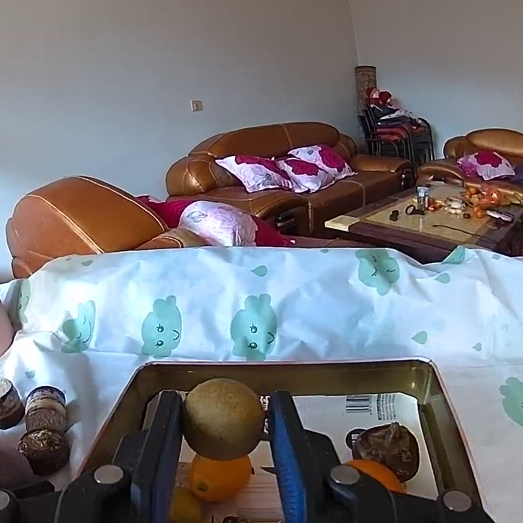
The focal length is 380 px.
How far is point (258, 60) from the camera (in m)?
2.920
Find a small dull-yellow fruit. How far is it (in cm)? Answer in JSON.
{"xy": [222, 420], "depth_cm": 10.9}
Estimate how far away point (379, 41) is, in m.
3.454
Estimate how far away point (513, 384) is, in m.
0.232
